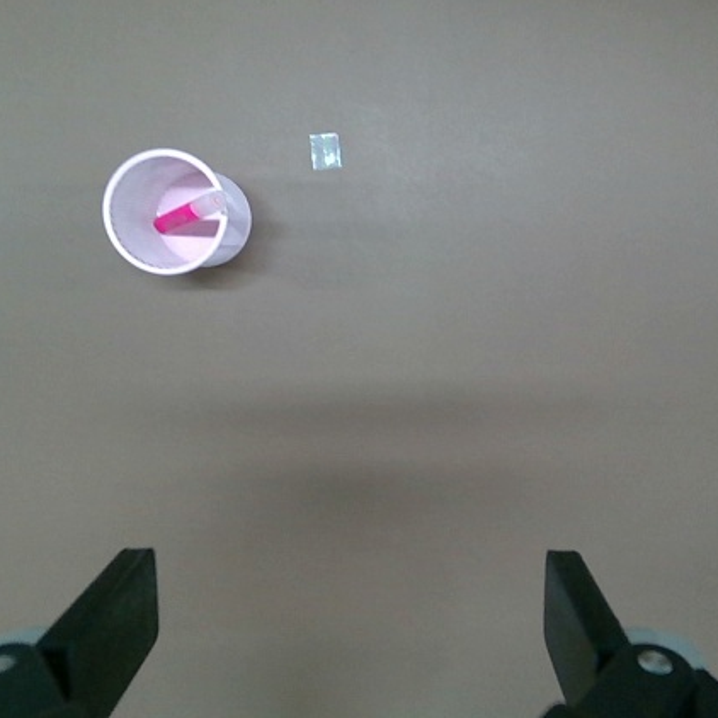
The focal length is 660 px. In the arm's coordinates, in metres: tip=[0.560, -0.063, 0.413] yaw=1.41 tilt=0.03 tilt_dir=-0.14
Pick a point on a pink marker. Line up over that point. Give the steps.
Pink marker: pixel (210, 203)
Spot straight below the gripper: (383, 331)
Error right in the image ≈ -0.121 m
Error up in the image ≈ 0.109 m
Image right, in the arm's axes = (cos(yaw), sin(yaw)) = (cos(1.41), sin(1.41)) = (0.160, 0.987)
Image up, in the arm's axes = (-sin(yaw), cos(yaw)) = (-0.987, 0.160)
Move = error right × image right + error up × image up = -0.121 × (0.160, 0.987) + 0.109 × (-0.987, 0.160) = (-0.127, -0.102) m
Target = tip + move = (0.560, -0.063) + (-0.127, -0.102) = (0.433, -0.165) m
Distance to move = √((-0.127)² + (-0.102)²) = 0.163 m
Lined up before the move (within 0.02 m)? 0.163 ≥ 0.02, so no
